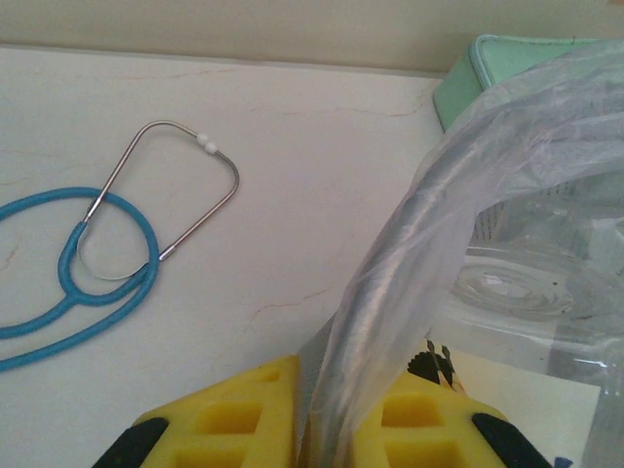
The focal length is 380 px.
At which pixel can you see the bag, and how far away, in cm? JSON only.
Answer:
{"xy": [390, 322], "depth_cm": 7.5}

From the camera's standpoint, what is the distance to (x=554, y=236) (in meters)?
0.213

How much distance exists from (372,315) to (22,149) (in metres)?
0.403

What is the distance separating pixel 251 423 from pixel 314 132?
398 millimetres

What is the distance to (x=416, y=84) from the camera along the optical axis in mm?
514

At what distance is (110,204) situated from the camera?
34.8cm

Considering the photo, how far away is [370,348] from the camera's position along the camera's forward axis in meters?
0.071

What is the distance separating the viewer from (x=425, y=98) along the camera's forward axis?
50.7 centimetres

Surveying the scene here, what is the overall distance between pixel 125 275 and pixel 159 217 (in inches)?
2.39

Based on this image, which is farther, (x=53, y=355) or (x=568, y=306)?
(x=53, y=355)

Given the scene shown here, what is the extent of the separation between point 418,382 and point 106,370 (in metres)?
0.299

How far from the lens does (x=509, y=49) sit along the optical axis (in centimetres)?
44.3

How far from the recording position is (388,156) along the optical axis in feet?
1.488

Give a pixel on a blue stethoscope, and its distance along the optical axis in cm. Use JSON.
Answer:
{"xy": [97, 263], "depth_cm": 32.6}

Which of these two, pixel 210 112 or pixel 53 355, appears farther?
pixel 210 112

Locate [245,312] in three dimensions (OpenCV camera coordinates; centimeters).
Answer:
(-6.0, 7.1, 34.2)

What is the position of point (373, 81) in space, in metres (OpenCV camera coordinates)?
(0.080, -0.197, 0.495)

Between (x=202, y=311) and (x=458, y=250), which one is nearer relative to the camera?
(x=458, y=250)

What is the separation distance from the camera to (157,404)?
299 mm
